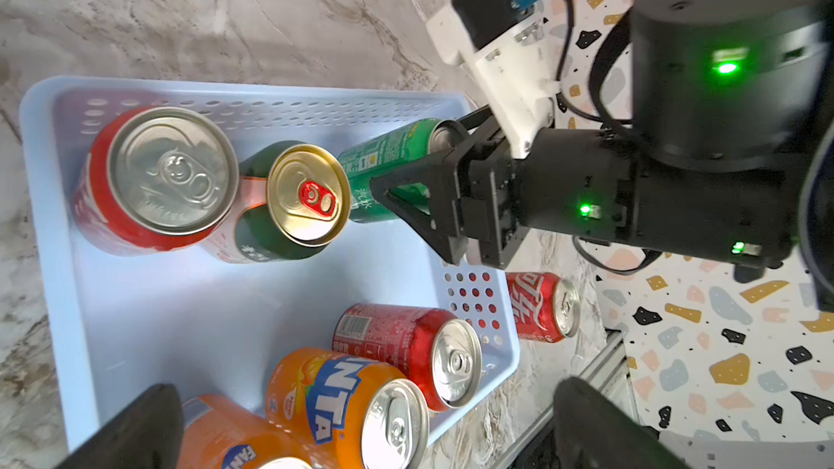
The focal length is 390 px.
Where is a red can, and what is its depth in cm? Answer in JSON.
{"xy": [421, 340], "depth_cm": 26.3}
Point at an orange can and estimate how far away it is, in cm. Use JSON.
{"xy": [348, 404], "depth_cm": 22.1}
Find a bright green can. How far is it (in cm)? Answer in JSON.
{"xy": [367, 161], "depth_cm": 28.9}
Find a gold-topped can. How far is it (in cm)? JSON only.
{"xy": [290, 211], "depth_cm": 20.5}
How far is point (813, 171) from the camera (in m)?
0.130
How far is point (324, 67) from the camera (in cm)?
38.0
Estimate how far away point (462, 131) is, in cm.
27.7
